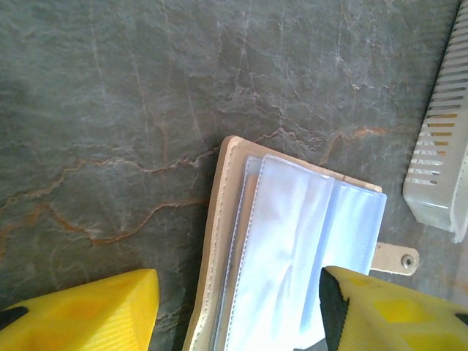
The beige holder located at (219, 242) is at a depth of 105 mm.
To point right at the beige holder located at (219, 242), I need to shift 5 mm left and 5 mm up.
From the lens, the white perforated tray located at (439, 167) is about 247 mm away.
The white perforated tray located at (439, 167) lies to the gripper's right.
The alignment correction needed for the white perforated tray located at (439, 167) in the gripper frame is 177 mm right and 29 mm down.
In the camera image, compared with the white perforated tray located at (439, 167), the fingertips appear lower.
